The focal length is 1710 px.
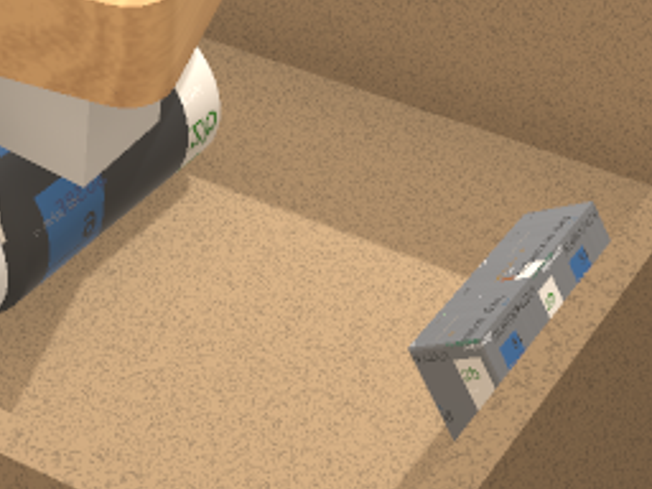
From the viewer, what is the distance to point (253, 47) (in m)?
0.783

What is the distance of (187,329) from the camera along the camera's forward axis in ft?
2.057

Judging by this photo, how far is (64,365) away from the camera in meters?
0.611

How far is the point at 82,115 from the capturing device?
0.569 meters
